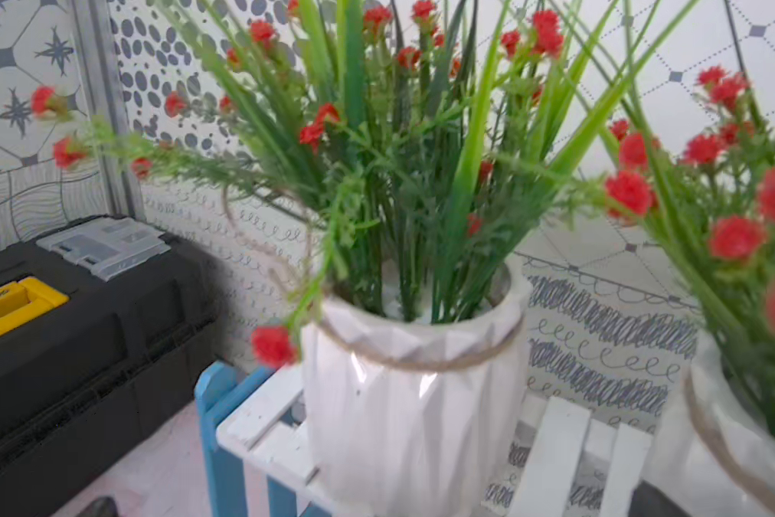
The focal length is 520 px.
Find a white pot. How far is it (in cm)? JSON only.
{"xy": [411, 423], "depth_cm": 18.2}
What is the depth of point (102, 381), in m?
0.485
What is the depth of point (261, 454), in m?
0.226
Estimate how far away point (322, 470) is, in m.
0.212
